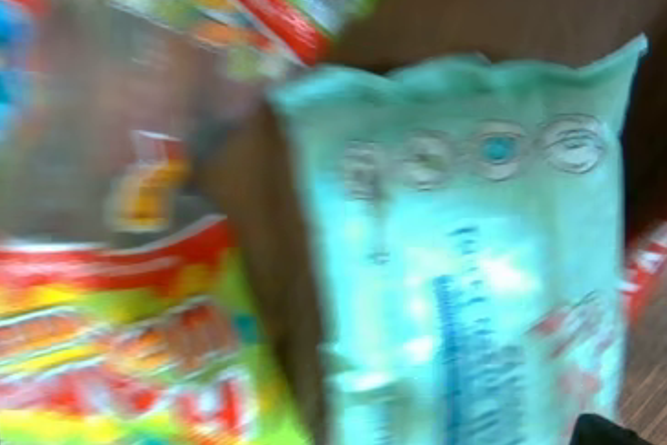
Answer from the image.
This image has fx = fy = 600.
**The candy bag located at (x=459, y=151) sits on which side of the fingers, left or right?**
right

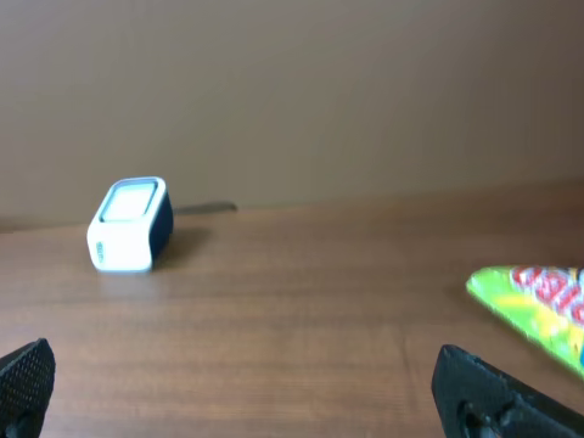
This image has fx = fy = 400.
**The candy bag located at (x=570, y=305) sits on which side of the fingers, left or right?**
right

